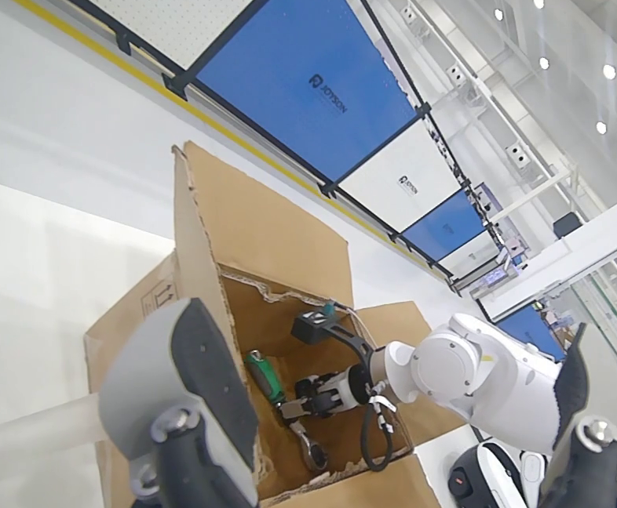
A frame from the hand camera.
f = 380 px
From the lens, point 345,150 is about 3.24 metres away.
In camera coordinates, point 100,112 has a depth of 1.84 metres.
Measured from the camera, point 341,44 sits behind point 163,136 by 0.41 metres.
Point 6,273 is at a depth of 0.42 metres.
